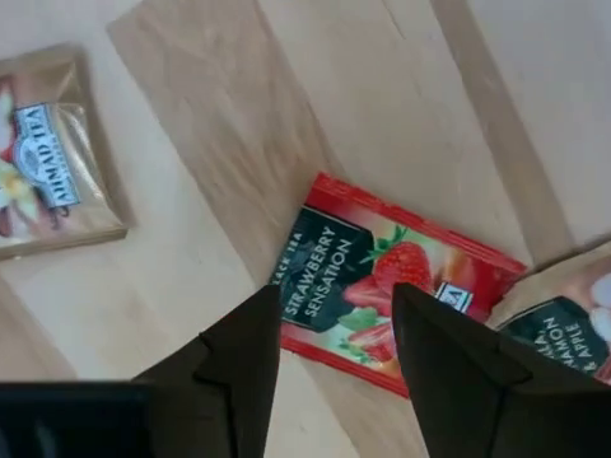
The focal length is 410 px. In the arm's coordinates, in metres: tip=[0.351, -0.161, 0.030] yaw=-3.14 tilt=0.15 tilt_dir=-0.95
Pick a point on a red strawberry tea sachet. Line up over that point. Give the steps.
Red strawberry tea sachet: at (363, 247)
Spot straight below the gripper: (339, 263)
Error right in the image ~ 0.008 m
Error up in the image ~ 0.006 m
Image right, in the arm's axes = (cos(yaw), sin(yaw)) = (cos(-3.14), sin(-3.14)) = (-1.000, -0.002)
Image up, in the arm's axes = (-sin(yaw), cos(yaw)) = (0.002, -1.000)
Move = error right * image right + error up * image up = 0.008 * (-1.000, -0.002) + 0.006 * (0.002, -1.000) = (-0.008, -0.006) m
Target = tip + move = (0.351, -0.161) + (-0.008, -0.006) = (0.343, -0.167) m
Distance to move = sqrt((-0.008)**2 + (-0.006)**2) = 0.010 m
Lined up before moving (within 0.02 m)? 0.010 < 0.02, so yes
